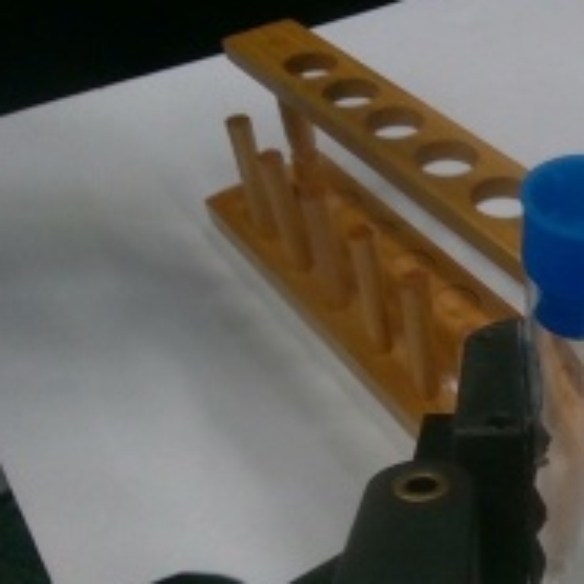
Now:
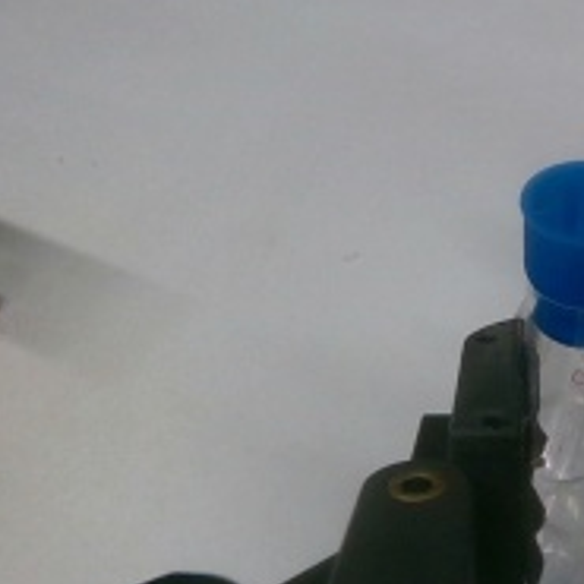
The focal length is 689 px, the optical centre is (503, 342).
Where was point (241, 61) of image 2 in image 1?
out of view
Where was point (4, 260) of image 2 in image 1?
out of view
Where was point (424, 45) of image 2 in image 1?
out of view
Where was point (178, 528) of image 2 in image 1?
out of view
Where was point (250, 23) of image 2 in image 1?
out of view
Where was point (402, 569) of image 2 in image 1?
on the gripper
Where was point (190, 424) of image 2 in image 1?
out of view
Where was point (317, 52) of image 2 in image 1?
out of view
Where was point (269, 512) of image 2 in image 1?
out of view
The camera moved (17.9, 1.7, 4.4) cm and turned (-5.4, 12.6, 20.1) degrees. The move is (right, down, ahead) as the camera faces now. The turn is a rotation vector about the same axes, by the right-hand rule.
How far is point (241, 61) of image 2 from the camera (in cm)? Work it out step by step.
In image 1: out of view, so can't triangulate
Estimated depth ≈ 31.4 cm
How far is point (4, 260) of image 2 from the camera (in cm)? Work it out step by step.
In image 1: out of view, so can't triangulate
Estimated depth ≈ 24.1 cm
